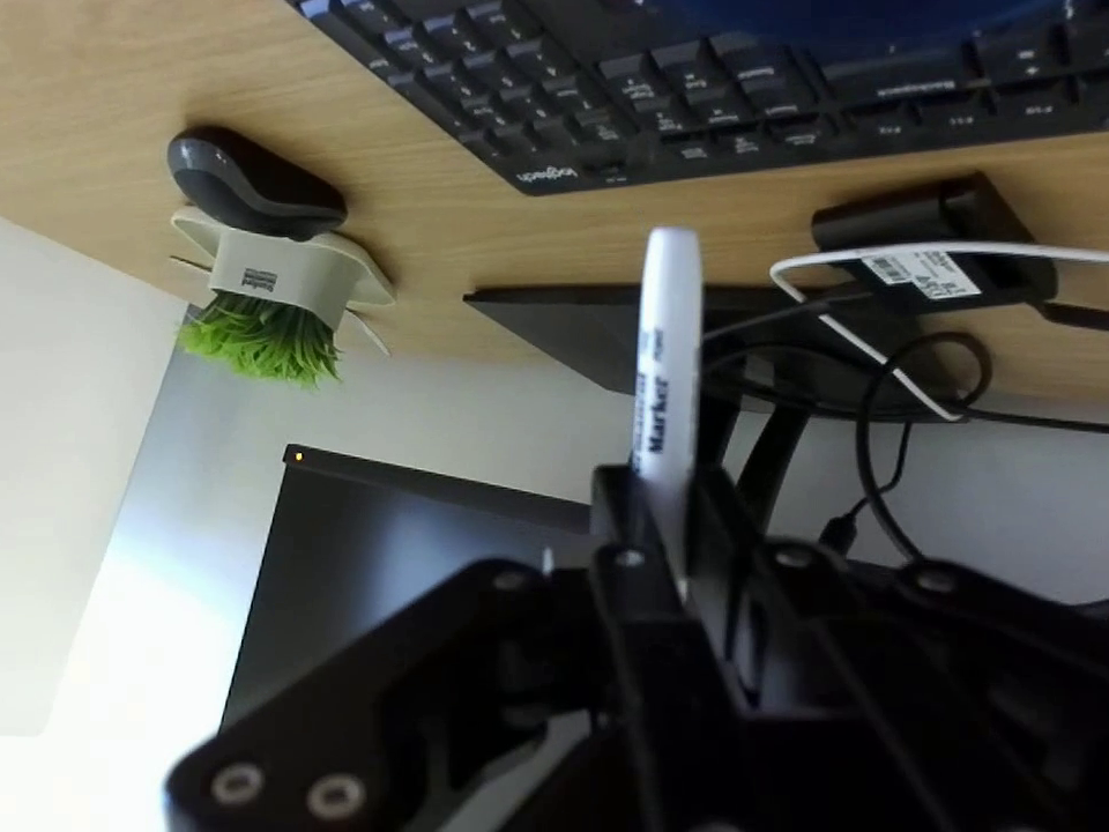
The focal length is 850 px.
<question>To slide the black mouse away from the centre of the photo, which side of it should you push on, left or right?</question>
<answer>right</answer>
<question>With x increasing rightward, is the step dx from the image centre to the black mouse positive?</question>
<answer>no</answer>
